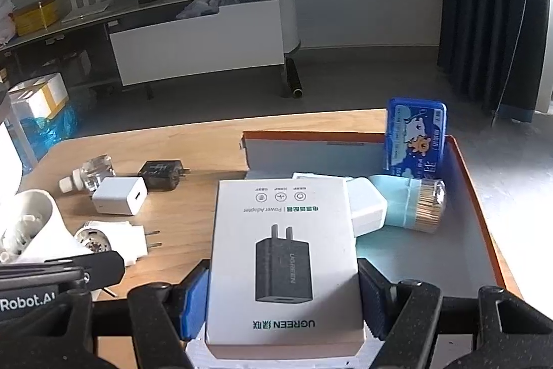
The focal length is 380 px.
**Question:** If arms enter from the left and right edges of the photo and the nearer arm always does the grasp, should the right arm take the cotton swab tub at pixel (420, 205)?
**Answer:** yes

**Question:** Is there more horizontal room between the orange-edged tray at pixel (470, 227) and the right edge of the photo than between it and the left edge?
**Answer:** no

